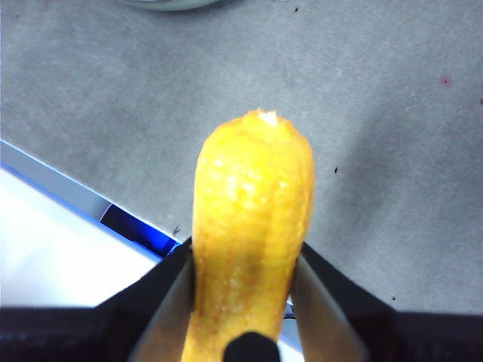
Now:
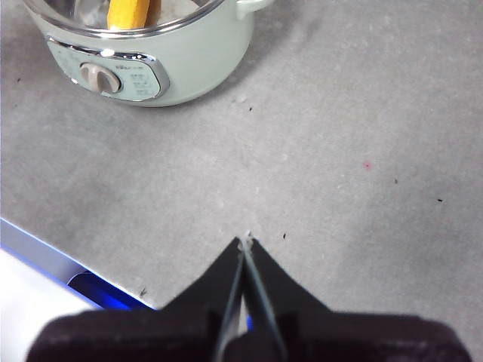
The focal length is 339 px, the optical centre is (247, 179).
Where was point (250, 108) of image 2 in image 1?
[296, 9]
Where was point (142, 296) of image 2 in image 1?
[175, 234]
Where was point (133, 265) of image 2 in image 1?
[164, 201]
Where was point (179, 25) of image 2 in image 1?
out of view
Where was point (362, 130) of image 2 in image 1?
[442, 35]
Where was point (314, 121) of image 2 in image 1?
[379, 23]
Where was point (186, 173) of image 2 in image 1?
[218, 95]
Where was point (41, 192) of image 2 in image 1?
[56, 119]
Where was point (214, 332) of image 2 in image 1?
on the gripper
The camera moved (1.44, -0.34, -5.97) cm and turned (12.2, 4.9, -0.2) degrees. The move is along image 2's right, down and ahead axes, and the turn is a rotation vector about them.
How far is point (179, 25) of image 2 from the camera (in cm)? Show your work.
In image 1: out of view, so can't triangulate
Depth ≈ 30.9 cm
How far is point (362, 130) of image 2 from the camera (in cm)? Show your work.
In image 1: (442, 35)
Lens distortion: small
Without the rotation = (442, 35) rotated by (-12.2, -4.9, 0.2) degrees = (395, 119)
Parallax in x = 395 − 362 = 33 px
Pixels from centre = 395 − 247 = 148 px
Depth = (focal length × move right − pixels from centre × move ahead) / parallax = (339 × 1.44 − 148 × (-5.97)) / 33 = (488.16 − (-883.56)) / 33 = 1371.72 / 33 = 41.6 cm
